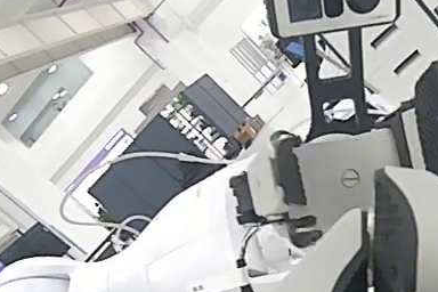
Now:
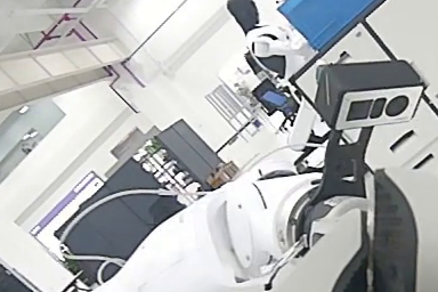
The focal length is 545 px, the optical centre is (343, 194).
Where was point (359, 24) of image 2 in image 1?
out of view
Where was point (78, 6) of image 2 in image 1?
out of view
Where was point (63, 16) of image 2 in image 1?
out of view
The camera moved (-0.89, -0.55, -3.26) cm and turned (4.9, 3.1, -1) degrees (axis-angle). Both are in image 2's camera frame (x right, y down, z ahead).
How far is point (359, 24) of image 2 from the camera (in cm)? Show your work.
In image 1: out of view, so can't triangulate
Estimated depth ~ 223.2 cm
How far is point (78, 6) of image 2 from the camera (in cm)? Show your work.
In image 1: out of view, so can't triangulate
Estimated depth ~ 676.0 cm
